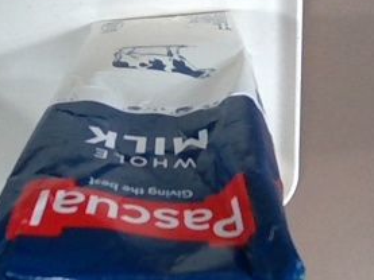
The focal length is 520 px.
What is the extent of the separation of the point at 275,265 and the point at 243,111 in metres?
0.067

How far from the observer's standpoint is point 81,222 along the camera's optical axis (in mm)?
117

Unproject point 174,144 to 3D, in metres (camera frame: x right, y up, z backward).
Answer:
(-0.003, -0.001, -0.149)

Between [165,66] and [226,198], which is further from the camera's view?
[165,66]

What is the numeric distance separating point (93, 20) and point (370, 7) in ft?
0.478

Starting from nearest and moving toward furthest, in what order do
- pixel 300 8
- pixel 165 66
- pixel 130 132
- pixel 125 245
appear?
pixel 125 245, pixel 130 132, pixel 165 66, pixel 300 8

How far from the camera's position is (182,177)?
135 millimetres

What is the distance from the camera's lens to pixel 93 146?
0.147 meters

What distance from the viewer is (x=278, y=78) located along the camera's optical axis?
0.938ft

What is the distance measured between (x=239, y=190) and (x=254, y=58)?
0.163 metres

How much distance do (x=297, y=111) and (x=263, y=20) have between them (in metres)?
0.057

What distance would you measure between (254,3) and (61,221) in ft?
0.599

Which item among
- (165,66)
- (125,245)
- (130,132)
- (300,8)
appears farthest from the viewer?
(300,8)

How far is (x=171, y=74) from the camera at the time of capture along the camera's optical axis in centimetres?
19.4

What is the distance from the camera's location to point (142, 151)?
0.146m

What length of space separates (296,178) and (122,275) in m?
0.228

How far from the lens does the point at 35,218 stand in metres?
0.118

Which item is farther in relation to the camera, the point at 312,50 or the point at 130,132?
the point at 312,50

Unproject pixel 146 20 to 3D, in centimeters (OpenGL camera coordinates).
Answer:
(-2.0, 6.0, -26.0)

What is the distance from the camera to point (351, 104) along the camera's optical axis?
0.988 feet

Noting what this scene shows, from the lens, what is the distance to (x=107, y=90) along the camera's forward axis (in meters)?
0.180

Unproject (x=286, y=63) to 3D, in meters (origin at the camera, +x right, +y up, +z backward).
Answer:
(0.054, 0.042, -0.281)

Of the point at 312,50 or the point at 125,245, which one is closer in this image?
the point at 125,245
